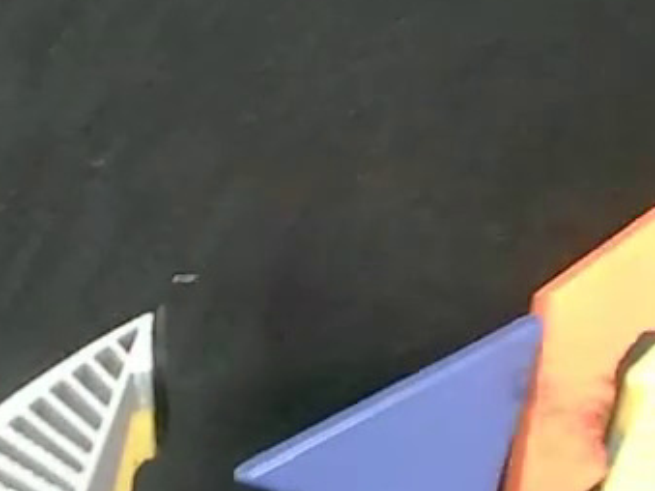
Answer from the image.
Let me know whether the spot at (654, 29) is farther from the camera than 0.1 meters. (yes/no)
Yes.

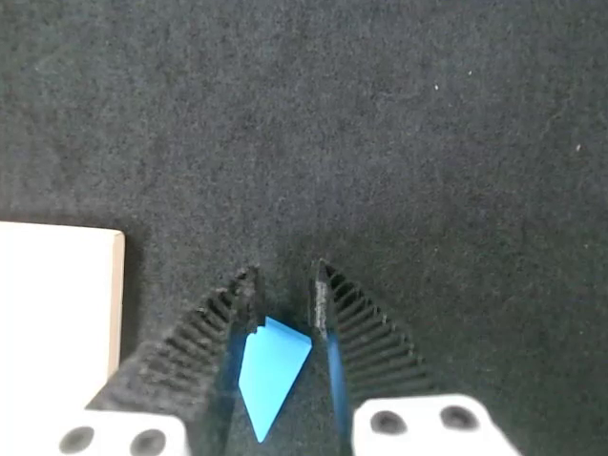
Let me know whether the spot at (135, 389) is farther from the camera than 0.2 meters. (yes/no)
No.

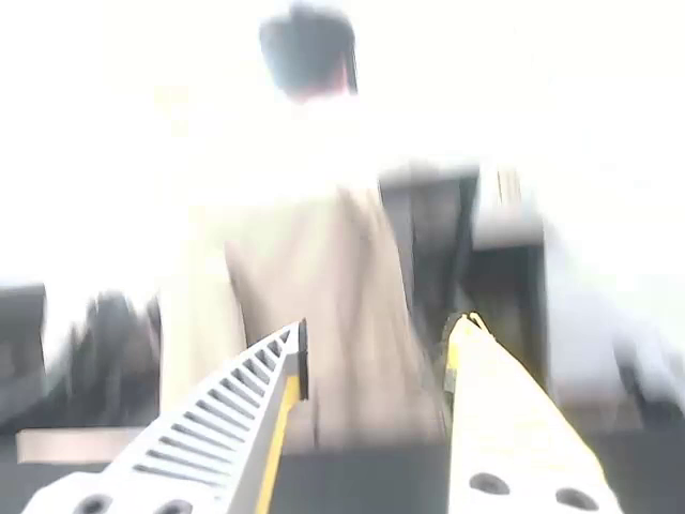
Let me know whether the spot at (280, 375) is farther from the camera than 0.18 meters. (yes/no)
No.

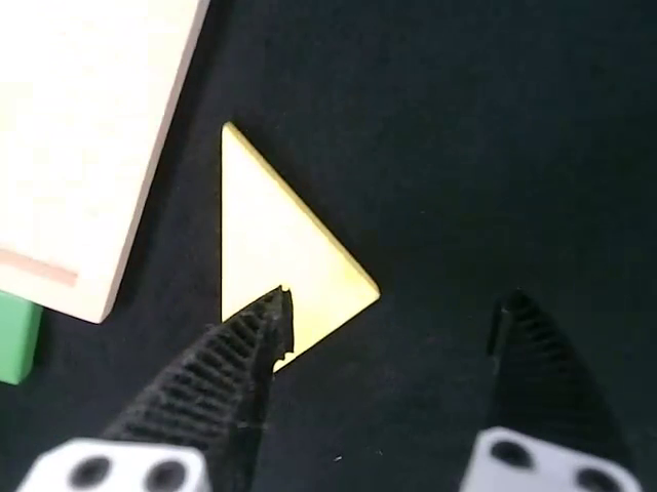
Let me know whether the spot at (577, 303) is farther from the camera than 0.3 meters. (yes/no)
No.

